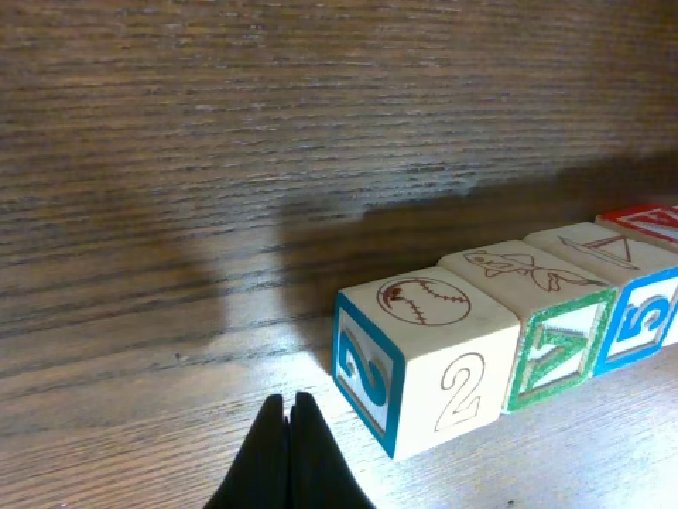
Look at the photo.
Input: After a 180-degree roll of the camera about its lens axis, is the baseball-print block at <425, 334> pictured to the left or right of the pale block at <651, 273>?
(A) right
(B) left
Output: A
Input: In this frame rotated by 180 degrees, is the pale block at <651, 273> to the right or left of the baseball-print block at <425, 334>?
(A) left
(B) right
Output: A
